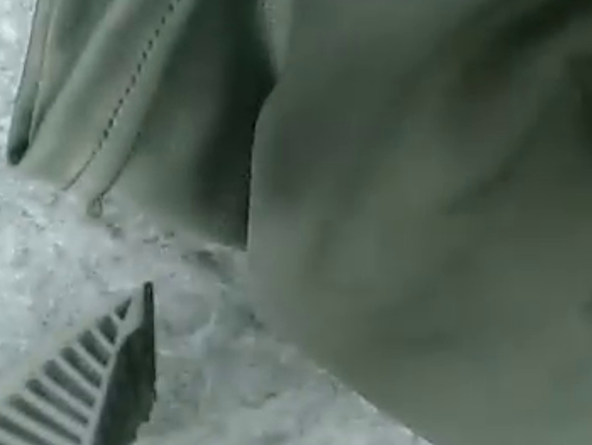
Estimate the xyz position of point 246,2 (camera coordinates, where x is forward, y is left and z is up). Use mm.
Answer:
(139, 9, 40)

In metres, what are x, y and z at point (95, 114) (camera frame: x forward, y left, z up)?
(0.147, 0.039, 0.021)

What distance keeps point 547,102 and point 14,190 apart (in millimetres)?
111

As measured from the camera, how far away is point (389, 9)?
137 mm

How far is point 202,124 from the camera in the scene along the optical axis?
0.15 m

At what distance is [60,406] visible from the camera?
0.10 metres

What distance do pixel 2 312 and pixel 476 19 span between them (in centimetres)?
12.6

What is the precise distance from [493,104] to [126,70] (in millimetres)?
68

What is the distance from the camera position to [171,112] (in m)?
0.15

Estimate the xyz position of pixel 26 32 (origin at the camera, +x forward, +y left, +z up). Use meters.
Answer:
(0.145, 0.053, 0.037)

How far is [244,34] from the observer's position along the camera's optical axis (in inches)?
5.61

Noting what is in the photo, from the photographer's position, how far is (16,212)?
168mm

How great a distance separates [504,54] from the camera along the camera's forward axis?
0.467ft

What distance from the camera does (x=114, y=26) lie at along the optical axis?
137mm

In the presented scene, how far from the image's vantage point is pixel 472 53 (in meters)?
0.14
